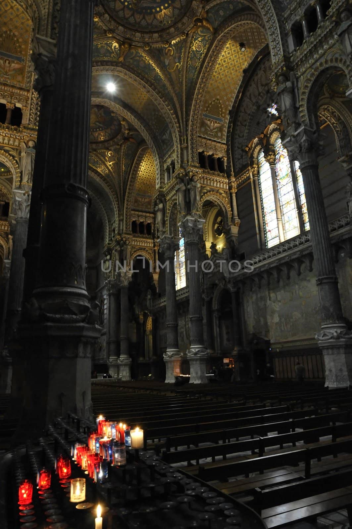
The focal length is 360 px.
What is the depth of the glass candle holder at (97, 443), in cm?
237.7
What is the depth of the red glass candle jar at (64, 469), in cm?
209.0
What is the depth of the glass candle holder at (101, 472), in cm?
201.4
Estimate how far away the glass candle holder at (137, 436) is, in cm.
244.7
